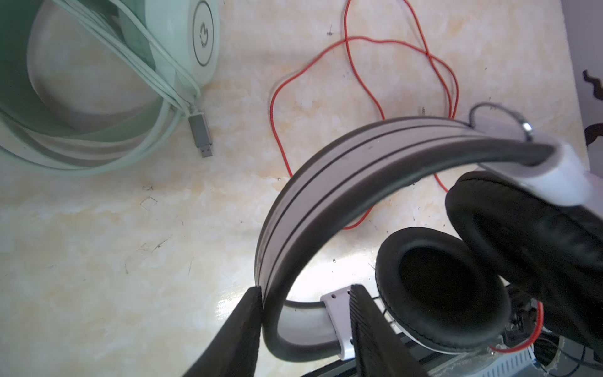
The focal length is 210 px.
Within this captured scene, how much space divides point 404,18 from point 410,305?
38.3cm

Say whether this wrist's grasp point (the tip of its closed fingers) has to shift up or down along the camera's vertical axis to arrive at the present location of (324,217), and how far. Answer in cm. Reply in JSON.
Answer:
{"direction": "up", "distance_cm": 3.9}

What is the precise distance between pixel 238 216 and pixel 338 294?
0.140 m

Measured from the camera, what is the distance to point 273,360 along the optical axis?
0.253 m

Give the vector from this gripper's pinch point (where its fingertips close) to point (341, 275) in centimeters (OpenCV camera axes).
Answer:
(5.0, 7.0, 18.8)

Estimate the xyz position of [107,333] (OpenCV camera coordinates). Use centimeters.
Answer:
(-19.8, 14.4, 21.1)

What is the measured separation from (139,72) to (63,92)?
11.6 centimetres

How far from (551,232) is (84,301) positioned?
367mm

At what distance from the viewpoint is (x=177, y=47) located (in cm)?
16.9

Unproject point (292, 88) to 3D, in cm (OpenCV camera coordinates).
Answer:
(-1.7, -11.2, 27.9)

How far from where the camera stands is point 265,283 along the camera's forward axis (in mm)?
86

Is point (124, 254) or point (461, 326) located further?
point (124, 254)

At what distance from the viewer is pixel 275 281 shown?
0.078 meters

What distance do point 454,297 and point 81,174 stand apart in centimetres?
36.5

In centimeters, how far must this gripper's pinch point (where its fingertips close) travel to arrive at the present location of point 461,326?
15.2

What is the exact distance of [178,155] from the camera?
0.238 metres

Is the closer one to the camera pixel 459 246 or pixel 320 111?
pixel 459 246

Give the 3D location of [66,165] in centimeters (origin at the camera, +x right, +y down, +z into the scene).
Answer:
(-23.0, -1.2, 20.2)

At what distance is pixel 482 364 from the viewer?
0.328 m

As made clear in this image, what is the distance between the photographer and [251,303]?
0.081 meters

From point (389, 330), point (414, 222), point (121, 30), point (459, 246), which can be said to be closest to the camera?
point (389, 330)

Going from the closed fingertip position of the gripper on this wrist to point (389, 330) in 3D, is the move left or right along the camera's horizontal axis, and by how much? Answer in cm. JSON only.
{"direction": "right", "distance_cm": 2.6}

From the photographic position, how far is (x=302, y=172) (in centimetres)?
9.6

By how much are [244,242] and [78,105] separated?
8.49 inches

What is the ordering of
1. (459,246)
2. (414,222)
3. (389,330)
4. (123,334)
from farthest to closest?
(414,222) → (123,334) → (459,246) → (389,330)

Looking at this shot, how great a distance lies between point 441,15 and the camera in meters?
0.361

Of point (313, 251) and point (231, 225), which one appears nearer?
point (313, 251)
